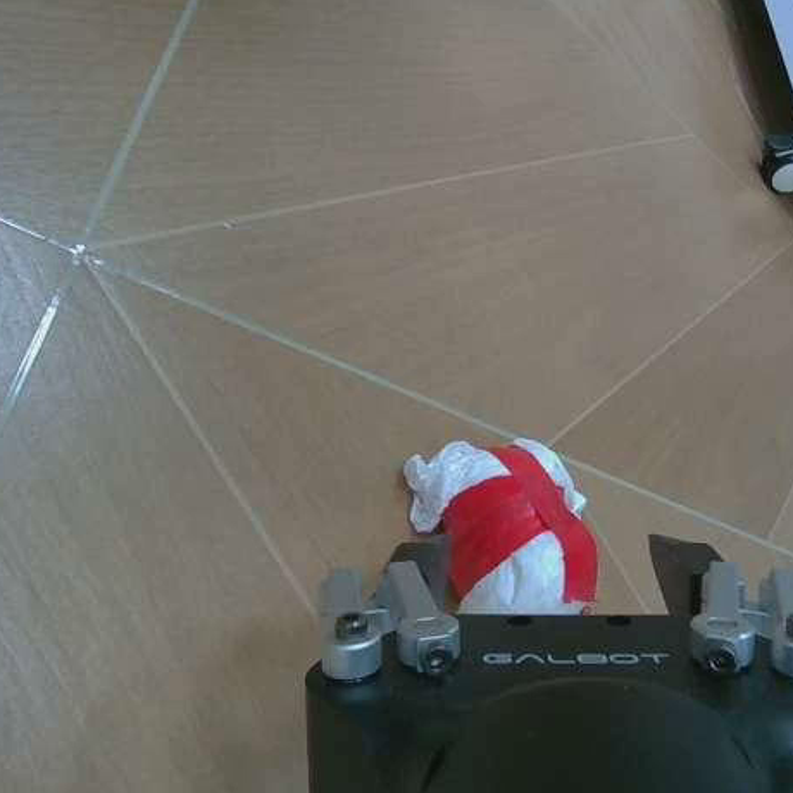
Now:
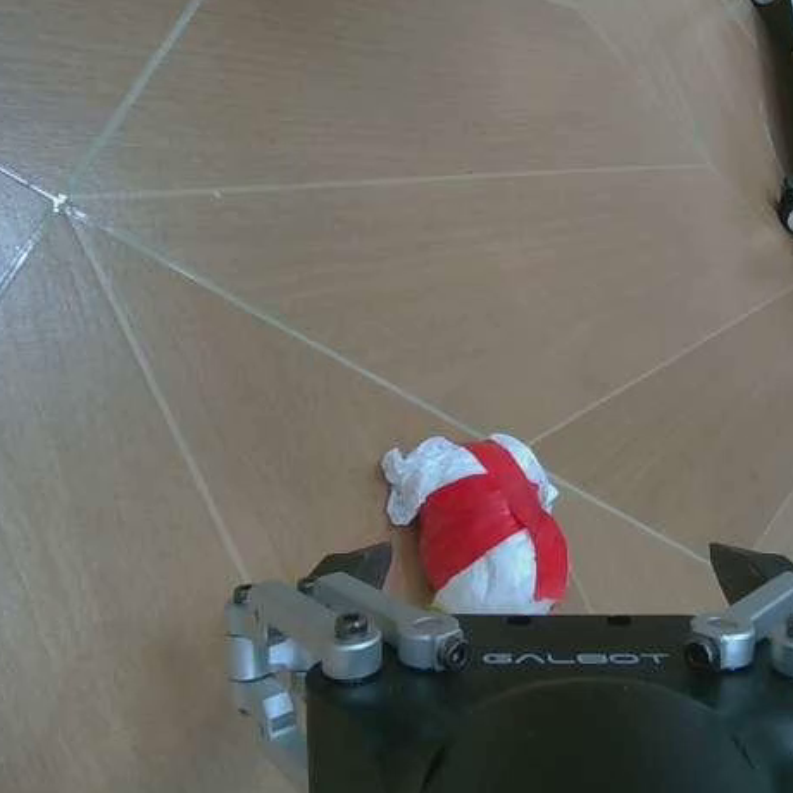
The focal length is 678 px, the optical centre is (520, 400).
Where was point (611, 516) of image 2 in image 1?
[642, 498]
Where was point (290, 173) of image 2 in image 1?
[293, 195]
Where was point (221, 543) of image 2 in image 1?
[279, 573]
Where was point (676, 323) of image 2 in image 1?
[679, 298]
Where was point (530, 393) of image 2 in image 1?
[550, 386]
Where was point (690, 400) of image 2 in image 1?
[702, 373]
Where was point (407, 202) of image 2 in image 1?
[408, 210]
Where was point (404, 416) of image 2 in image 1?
[433, 424]
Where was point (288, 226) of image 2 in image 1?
[298, 249]
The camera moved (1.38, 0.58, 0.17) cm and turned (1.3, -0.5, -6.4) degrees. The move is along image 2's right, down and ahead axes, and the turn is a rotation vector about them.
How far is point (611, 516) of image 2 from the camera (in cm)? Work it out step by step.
Same point in image 1: (642, 498)
Lens distortion: small
Without the rotation = (642, 498) rotated by (-1.3, 0.5, 6.4) degrees = (636, 527)
Disparity in x = 636 − 611 = 25 px
Pixels from centre = 636 − 520 = 116 px
Depth = (focal length × move right − pixels from centre × move ahead) ÷ disparity = (678 × 1.38 − 116 × 0.17) ÷ 25 = (935.64 − 19.72) ÷ 25 = 915.92 ÷ 25 = 36.6 cm
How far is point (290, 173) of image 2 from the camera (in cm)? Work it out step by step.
Same point in image 1: (293, 195)
Lens distortion: small
Without the rotation = (293, 195) rotated by (-1.3, 0.5, 6.4) degrees = (324, 189)
Disparity in x = 324 − 290 = 34 px
Pixels from centre = 324 − 520 = -196 px
Depth = (focal length × move right − pixels from centre × move ahead) ÷ disparity = (678 × 1.38 − (-196) × 0.17) ÷ 34 = (935.64 − (-33.32)) ÷ 34 = 968.96 ÷ 34 = 28.5 cm
